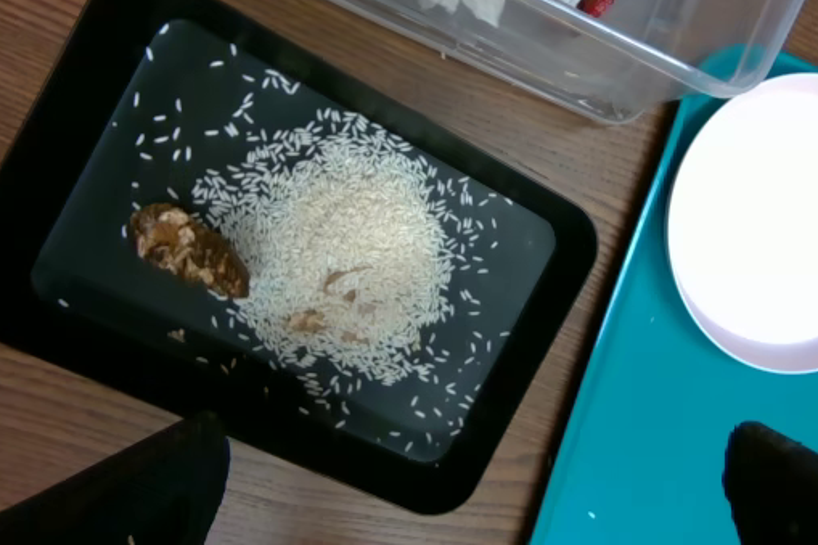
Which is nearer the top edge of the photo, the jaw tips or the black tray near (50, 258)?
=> the black tray near (50, 258)
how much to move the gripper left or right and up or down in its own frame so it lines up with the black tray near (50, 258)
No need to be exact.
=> 22 cm to the left and 5 cm down
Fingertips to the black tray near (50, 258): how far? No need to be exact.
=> 28 cm
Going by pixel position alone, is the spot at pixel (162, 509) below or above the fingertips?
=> below
